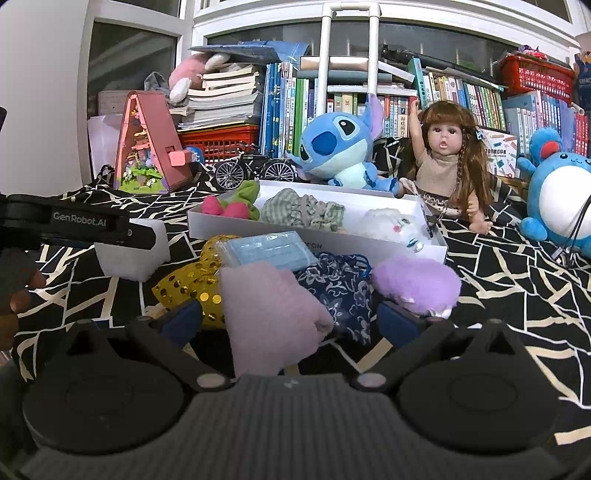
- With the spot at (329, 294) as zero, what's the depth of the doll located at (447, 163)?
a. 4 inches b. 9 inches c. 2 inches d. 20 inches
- b
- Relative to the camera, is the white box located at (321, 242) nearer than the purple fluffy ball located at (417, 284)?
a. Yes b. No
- b
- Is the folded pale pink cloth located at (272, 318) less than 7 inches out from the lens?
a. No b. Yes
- b
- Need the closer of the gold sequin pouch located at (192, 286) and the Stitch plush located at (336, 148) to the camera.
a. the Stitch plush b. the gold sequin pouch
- b
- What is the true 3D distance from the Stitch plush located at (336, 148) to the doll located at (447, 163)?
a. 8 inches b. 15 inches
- a
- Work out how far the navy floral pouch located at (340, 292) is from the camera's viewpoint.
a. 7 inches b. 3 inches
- a
